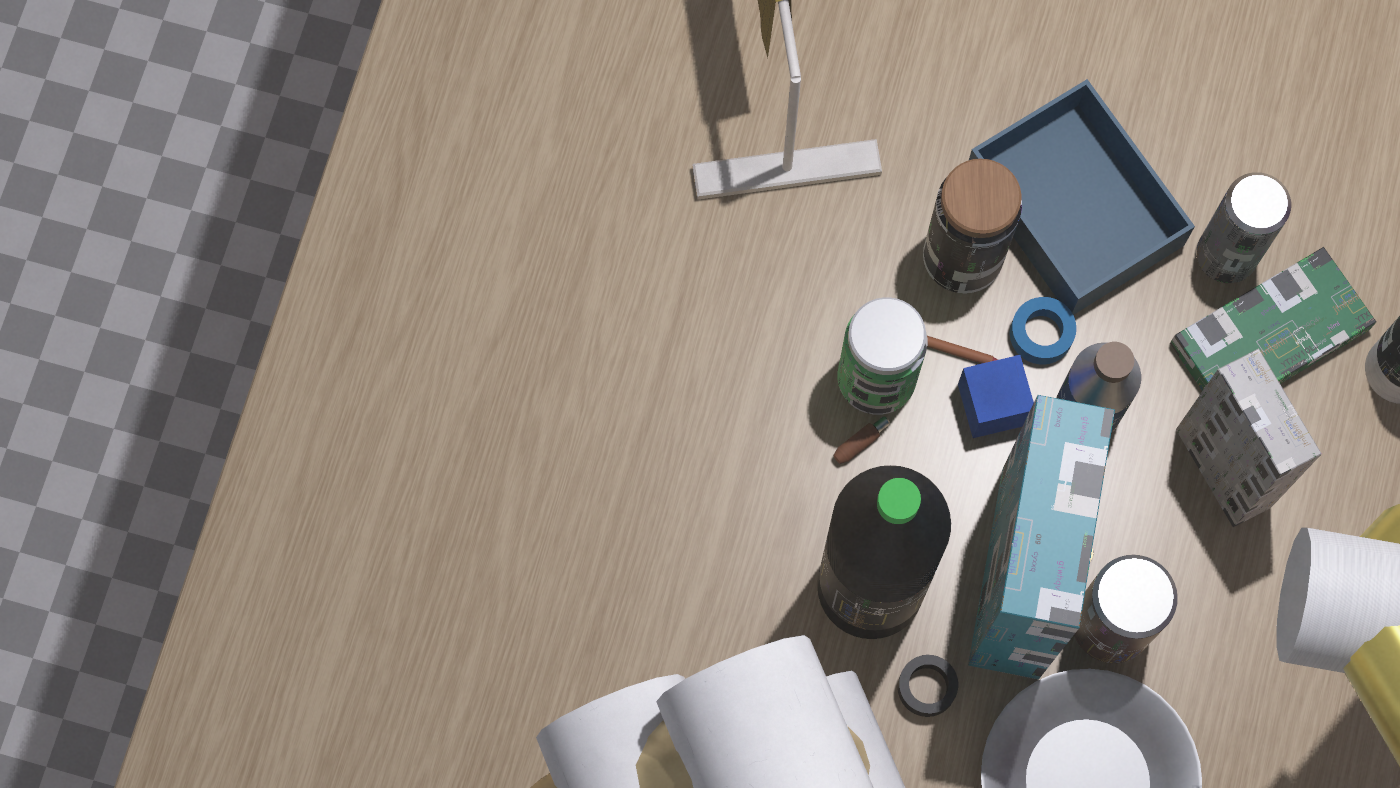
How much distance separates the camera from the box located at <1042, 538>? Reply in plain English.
In camera coordinates, the box located at <1042, 538> has a depth of 188 cm.
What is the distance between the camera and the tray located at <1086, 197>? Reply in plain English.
The distance between the lens and the tray located at <1086, 197> is 220 cm.
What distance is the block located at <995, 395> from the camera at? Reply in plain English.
The camera depth at the block located at <995, 395> is 210 cm.
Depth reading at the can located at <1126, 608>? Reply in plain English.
The depth of the can located at <1126, 608> is 198 cm.
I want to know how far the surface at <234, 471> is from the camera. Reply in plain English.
The surface at <234, 471> has a depth from the camera of 213 cm.
